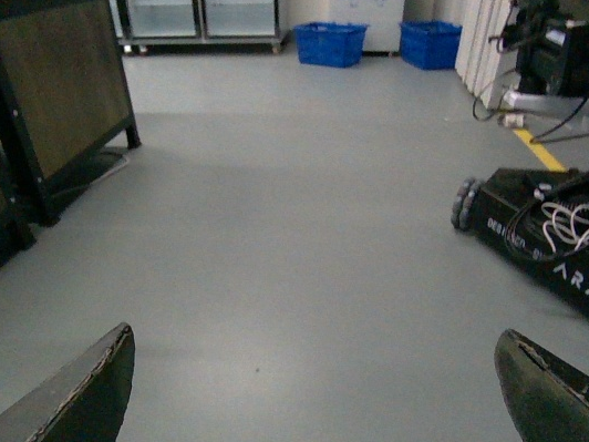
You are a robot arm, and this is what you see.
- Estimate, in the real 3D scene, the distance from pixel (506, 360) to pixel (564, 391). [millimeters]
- Roughly 17 mm in a straight line.
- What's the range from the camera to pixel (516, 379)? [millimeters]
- 91 mm or so.
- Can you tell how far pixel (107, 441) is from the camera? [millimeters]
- Roughly 83 mm from the viewpoint.
